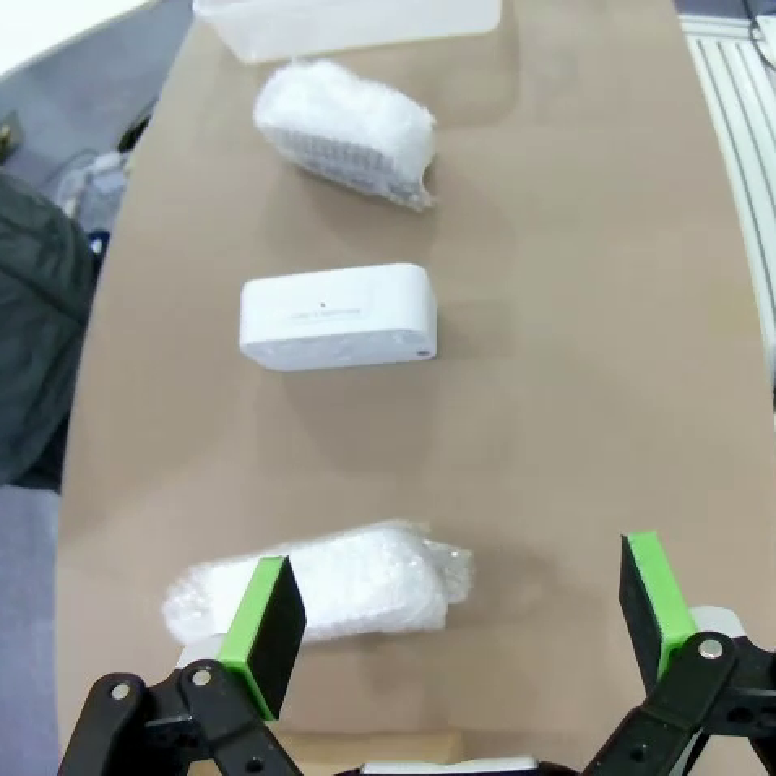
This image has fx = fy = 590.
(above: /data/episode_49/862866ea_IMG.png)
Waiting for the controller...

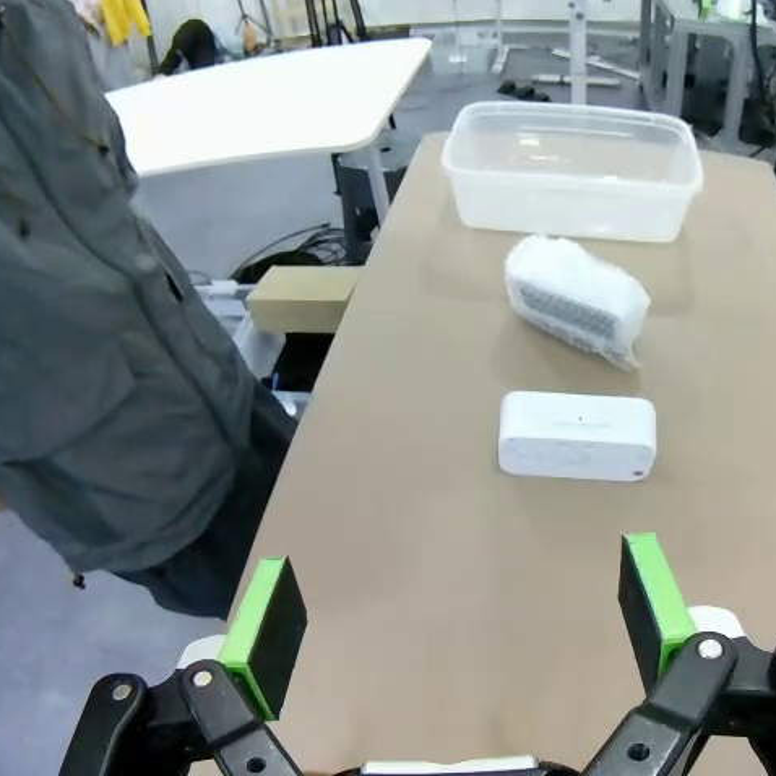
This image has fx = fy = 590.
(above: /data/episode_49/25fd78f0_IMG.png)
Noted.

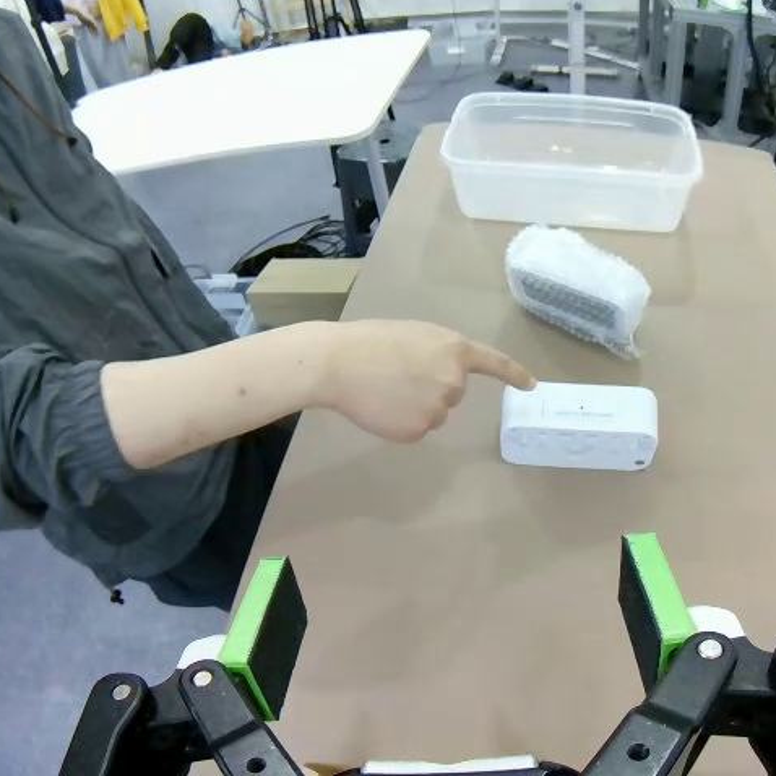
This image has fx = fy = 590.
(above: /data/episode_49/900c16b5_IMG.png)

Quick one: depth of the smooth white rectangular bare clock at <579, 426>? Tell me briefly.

Around 47.9 centimetres.

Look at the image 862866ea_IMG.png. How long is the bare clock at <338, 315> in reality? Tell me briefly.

I'd say 13.7 centimetres.

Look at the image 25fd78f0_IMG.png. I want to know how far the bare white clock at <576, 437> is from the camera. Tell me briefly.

Its depth is about 47.9 centimetres.

